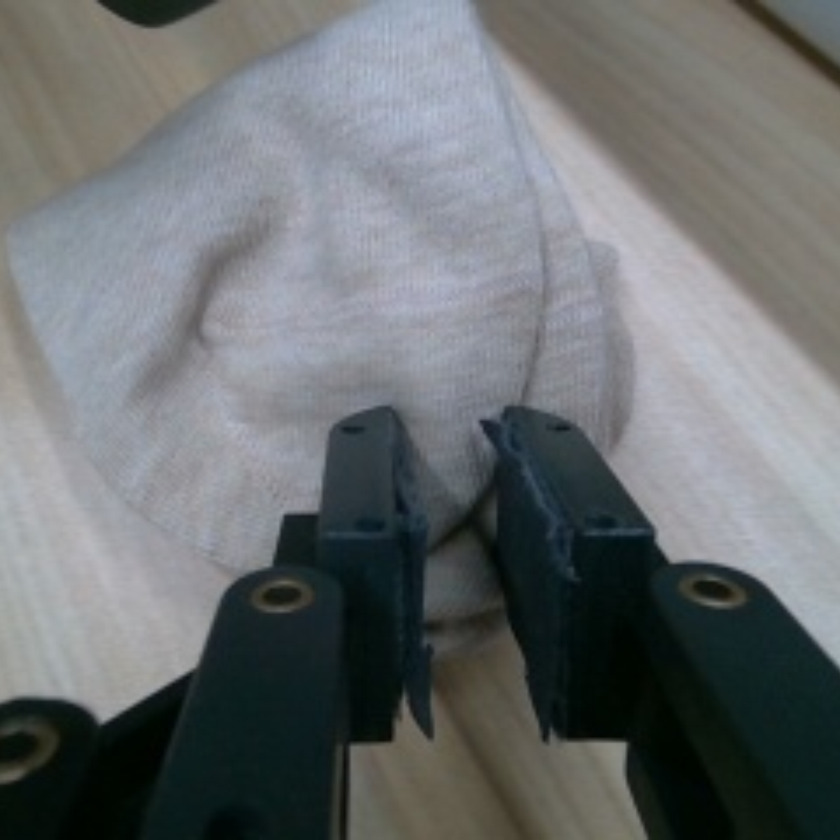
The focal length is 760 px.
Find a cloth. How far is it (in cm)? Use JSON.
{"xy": [327, 260], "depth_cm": 9.8}
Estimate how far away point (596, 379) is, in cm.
9.5
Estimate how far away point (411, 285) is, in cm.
9.4
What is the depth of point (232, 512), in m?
0.095
